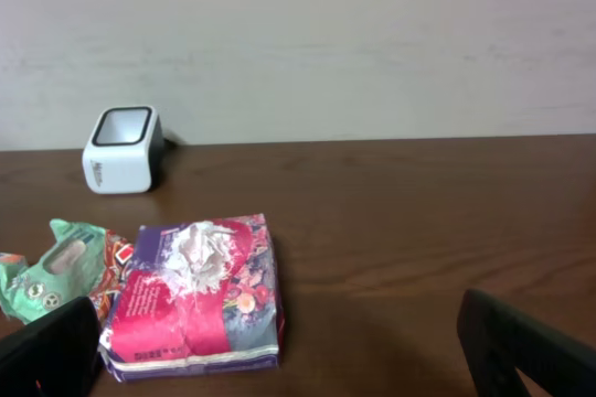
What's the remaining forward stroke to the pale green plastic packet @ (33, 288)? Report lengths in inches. 6.1 inches
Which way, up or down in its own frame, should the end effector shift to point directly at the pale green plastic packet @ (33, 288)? down
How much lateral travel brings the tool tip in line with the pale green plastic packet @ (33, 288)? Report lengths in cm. 19.2 centimetres left
